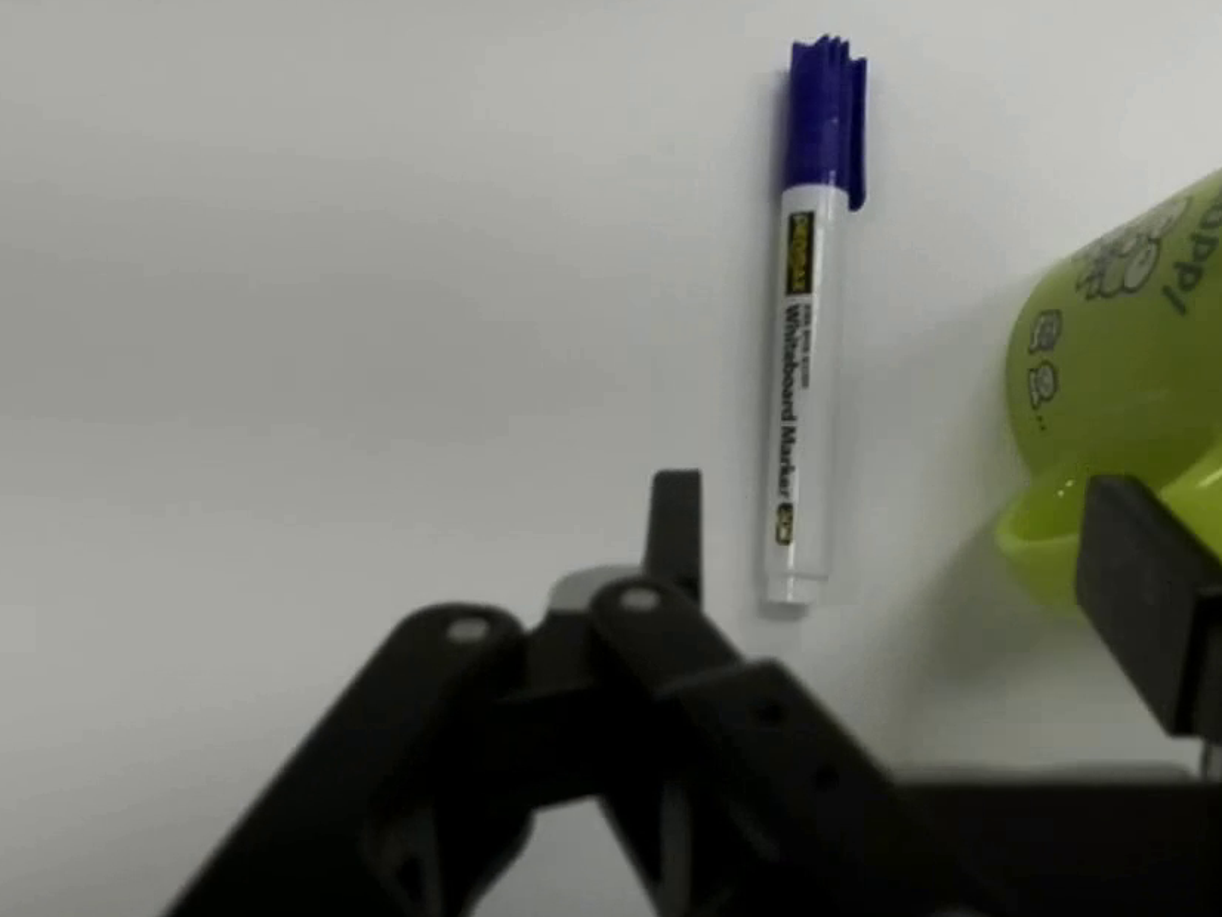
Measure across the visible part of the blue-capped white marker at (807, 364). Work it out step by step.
Actual size ≈ 13.0 cm
Opposite edges: (788, 603), (835, 38)
Size in pixels = √((835 − 788)² + (603 − 38)²) = 567 px
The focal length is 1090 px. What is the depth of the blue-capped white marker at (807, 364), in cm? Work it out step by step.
Depth = focal length × actual size ÷ size in pixels = 1090 × 13.0 ÷ 567 = 25.0 cm
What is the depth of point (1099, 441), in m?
0.227
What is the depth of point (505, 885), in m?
0.217
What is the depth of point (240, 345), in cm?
22.3
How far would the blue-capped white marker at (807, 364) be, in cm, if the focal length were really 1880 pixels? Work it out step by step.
Depth = focal length × actual size ÷ size in pixels = 1880 × 13.0 ÷ 567 = 43.1 cm
